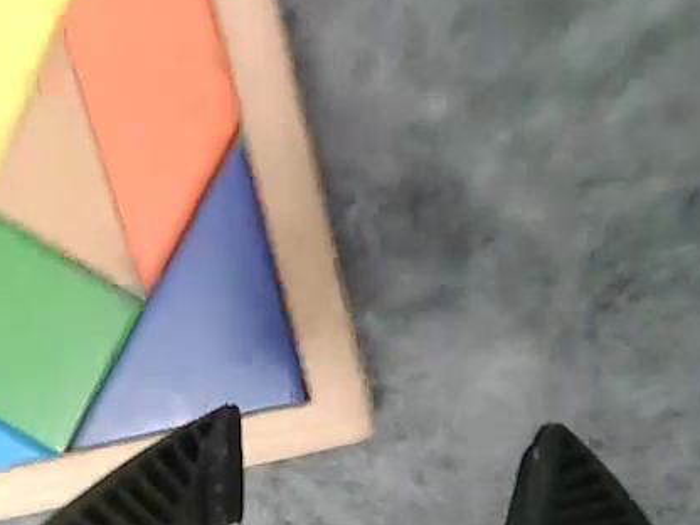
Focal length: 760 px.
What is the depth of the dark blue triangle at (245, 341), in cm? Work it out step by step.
True span ≈ 3.3 cm
Edges: (152, 291), (300, 371)
Span in the image = √((300 - 152)² + (371 - 291)²) = 168 px
Distance from the camera = focal length × true span / span in the image = 760 × 3.3 / 168 = 14.9 cm
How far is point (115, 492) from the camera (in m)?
0.104
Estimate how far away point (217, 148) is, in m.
0.136
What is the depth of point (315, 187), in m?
0.135
